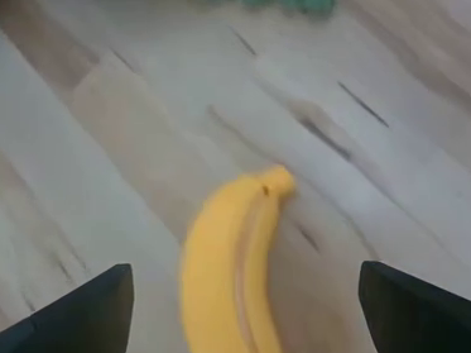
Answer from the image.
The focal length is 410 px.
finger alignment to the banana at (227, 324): Left: 0.3 cm, down: 3.7 cm
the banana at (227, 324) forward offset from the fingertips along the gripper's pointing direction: 3.0 cm
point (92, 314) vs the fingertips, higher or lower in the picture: Lower
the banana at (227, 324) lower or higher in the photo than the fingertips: Lower
